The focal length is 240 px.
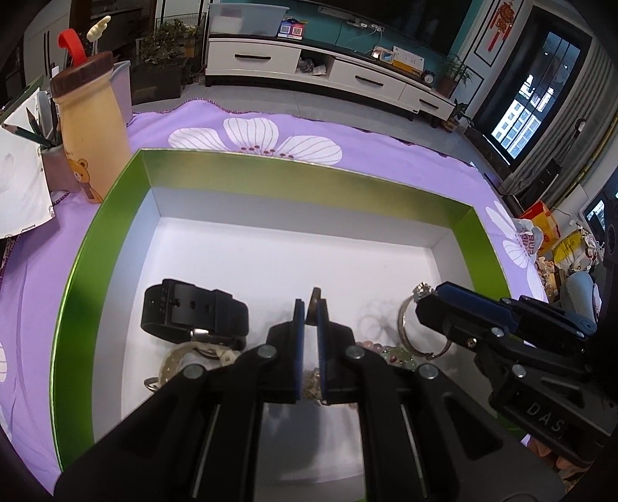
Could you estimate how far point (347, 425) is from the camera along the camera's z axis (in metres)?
0.125

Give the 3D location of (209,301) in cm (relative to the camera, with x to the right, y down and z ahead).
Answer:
(-4.4, 2.5, 9.6)

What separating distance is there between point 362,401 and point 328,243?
153mm

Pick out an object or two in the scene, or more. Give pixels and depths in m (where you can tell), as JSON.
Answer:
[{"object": "bear bottle", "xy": [91, 128]}, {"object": "black watch", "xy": [193, 313], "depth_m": 0.088}]

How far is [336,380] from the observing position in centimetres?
7.0

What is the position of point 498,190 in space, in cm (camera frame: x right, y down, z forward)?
(169.4, -48.6, 157.1)

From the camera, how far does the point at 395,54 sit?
4.595 ft

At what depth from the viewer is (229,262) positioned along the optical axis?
0.172 m

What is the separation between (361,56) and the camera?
126.4 cm

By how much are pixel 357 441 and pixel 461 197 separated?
0.377 meters

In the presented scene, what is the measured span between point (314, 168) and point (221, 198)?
71mm

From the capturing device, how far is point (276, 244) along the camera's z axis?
0.191 metres

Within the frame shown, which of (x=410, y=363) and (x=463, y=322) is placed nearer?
(x=463, y=322)

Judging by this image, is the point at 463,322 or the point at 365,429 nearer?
the point at 365,429

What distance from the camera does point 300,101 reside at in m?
1.374

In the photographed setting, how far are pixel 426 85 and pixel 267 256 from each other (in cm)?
208.1

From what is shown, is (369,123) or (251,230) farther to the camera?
(369,123)

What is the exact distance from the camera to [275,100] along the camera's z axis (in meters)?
1.302
